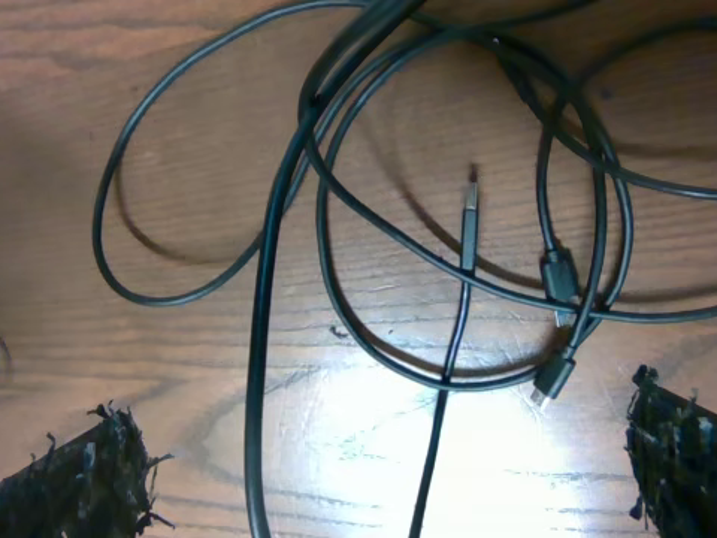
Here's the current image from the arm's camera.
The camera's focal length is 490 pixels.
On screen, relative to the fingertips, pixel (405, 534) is lower.
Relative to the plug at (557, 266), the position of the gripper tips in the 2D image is lower.
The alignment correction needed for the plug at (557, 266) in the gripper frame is 8.4 cm right and 2.0 cm down.
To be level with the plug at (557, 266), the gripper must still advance 12.9 cm.
